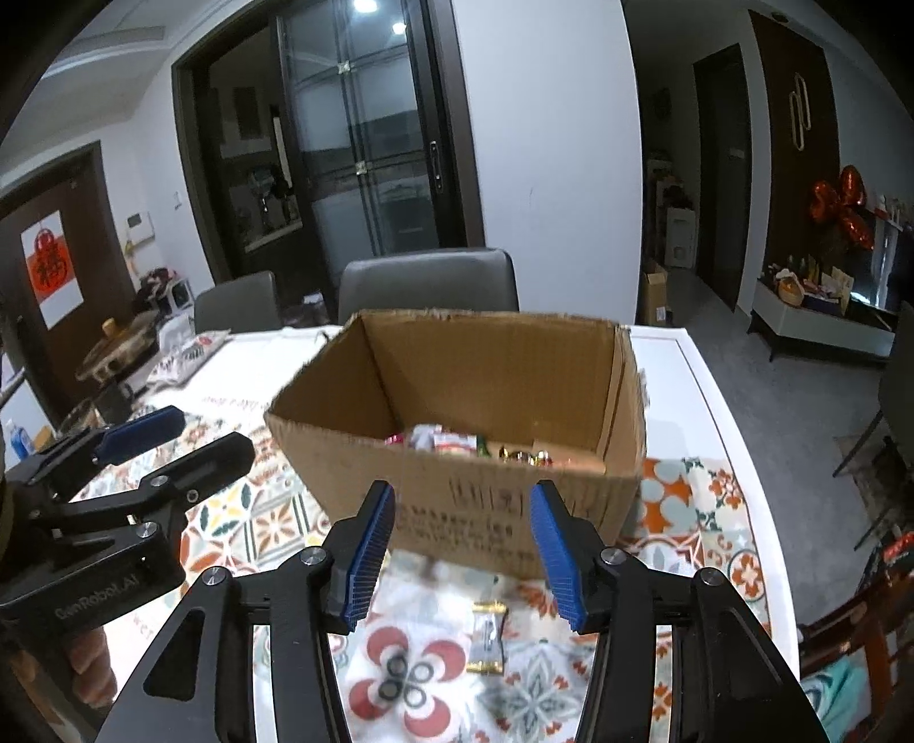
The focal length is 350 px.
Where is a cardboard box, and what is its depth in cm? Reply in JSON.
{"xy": [518, 378], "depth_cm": 30.2}
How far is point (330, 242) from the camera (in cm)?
148.0
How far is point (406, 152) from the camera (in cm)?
115.5
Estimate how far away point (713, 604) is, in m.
0.055
